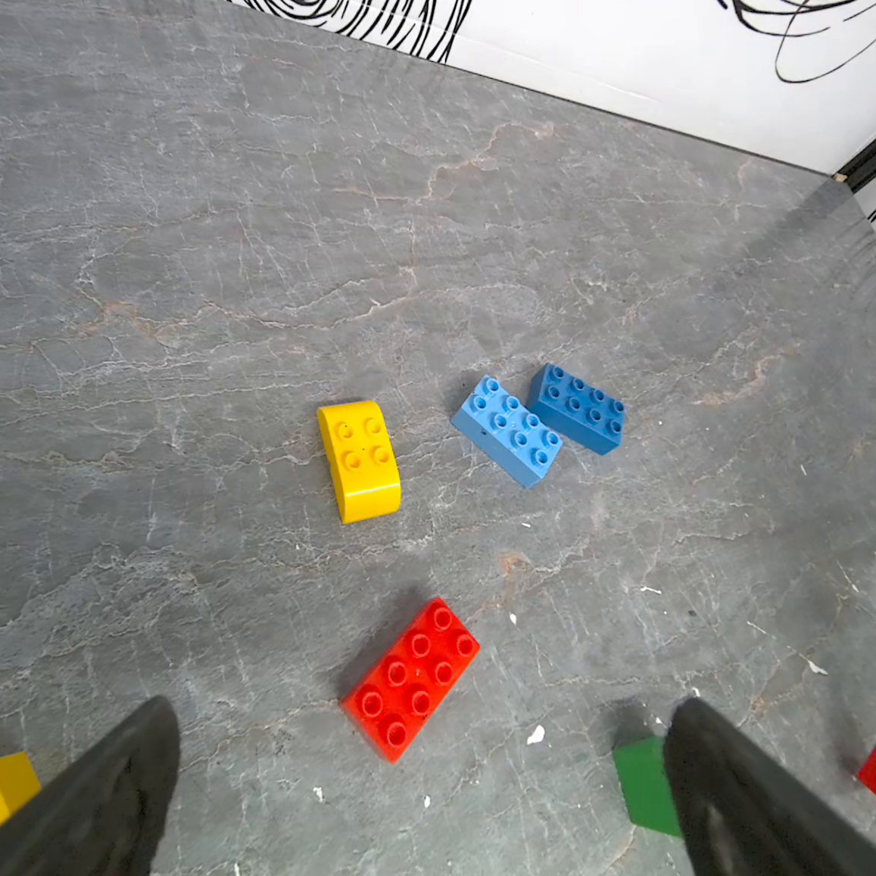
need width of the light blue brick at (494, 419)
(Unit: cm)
About 3.6 centimeters
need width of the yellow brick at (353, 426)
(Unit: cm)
About 3.4 centimeters
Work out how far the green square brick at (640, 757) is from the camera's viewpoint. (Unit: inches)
About 10.1 inches
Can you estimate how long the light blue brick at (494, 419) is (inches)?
About 2.5 inches
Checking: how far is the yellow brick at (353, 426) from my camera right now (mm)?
About 274 millimeters
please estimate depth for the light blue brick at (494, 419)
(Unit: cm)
About 30.5 centimeters
